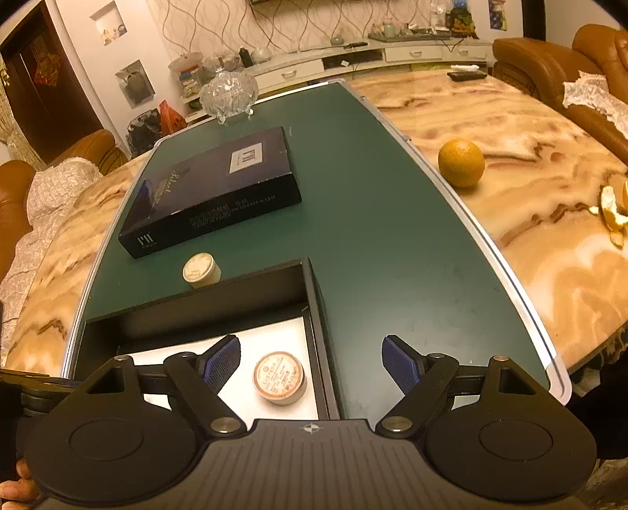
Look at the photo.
Along the camera's viewing axis, the spot at (174, 221) is 36 cm out.
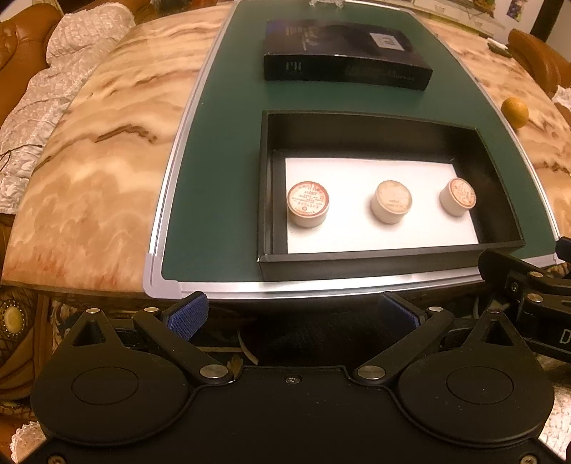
Along the camera's viewing axis, the spot at (183, 175) is 29 cm out.
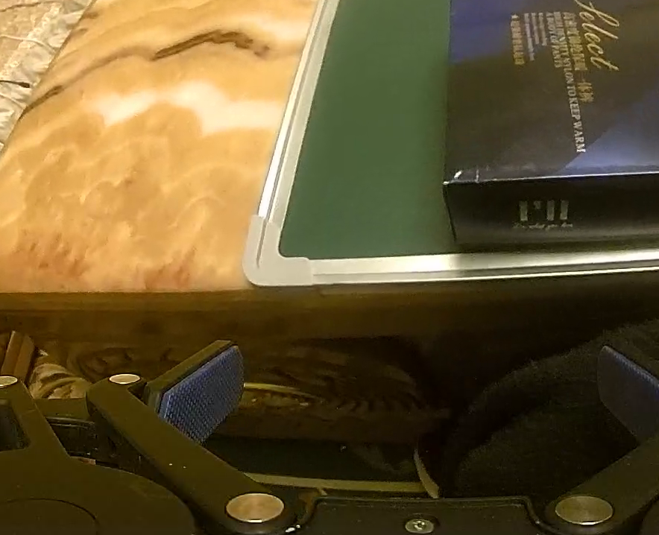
Along the camera's viewing axis, the spot at (563, 216) is 23 cm out.
